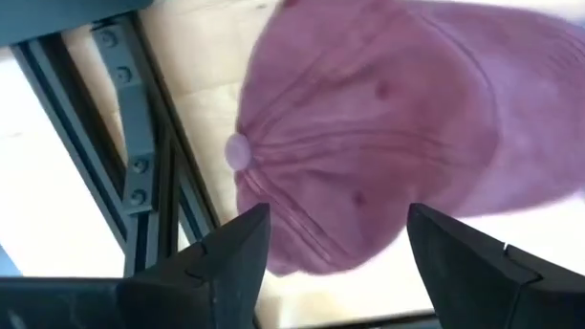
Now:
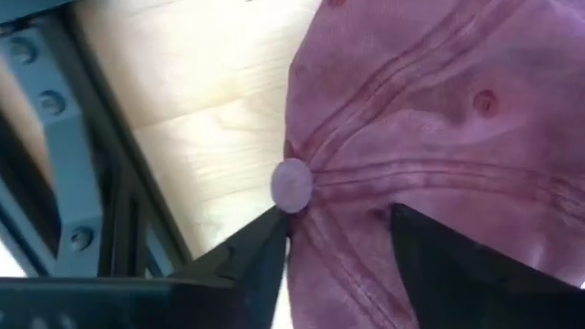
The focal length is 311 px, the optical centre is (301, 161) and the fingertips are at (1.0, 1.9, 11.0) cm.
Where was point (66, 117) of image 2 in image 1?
[132, 84]
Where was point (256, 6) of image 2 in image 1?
[263, 12]
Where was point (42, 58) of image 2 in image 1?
[120, 45]
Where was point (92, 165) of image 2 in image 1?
[148, 119]
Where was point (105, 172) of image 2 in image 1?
[156, 125]
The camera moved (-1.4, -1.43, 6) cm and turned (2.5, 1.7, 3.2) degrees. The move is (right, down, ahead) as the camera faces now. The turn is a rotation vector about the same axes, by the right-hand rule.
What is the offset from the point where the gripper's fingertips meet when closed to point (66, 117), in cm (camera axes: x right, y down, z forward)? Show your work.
Same point in image 1: (132, 84)
Lens distortion: small
With the camera's turn undone = (132, 84) rotated by (-2.5, -1.7, -3.2) degrees = (118, 107)
Disparity in x = 118 - 66 = 52 px
Pixels from centre = 118 - 301 = -183 px
Depth = (focal length · move right - pixels from centre · move ahead) / disparity = (311 · (-1.4) - (-183) · 6) / 52 = (-435.4 - (-1098)) / 52 = 662.6 / 52 = 12.7 cm
Right of the camera ≈ -9.7 cm
Down from the camera ≈ -1.9 cm
Offset = (right, down, depth) - fingertips = (-9.7, -1.9, 12.7) - (1.0, 1.9, 11.0) = (-10.7, -3.8, 1.7) cm
If I closed now, would that point be between the fingertips? no
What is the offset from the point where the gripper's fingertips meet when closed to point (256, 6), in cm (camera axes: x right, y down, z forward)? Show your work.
Same point in image 1: (263, 12)
Lens distortion: small
With the camera's turn undone = (263, 12) rotated by (-2.5, -1.7, -3.2) degrees = (247, 30)
Disparity in y = 30 - 6 = 24 px
Pixels from centre = 30 - 161 = -131 px
Depth = (focal length · move down - pixels from centre · move ahead) / disparity = (311 · (-1.43) - (-131) · 6) / 24 = (-444.73 - (-786)) / 24 = 341.27 / 24 = 14.2 cm
Right of the camera = (x - centre x) · depth / focal length = (256 - 301) · 14.2 / 311 = -2.1 cm
Down from the camera = (y - centre y) · depth / focal length = (6 - 161) · 14.2 / 311 = -7.1 cm
Offset = (right, down, depth) - fingertips = (-2.1, -7.1, 14.2) - (1.0, 1.9, 11.0) = (-3.1, -9.0, 3.2) cm
If I closed now, would that point be between the fingertips? no
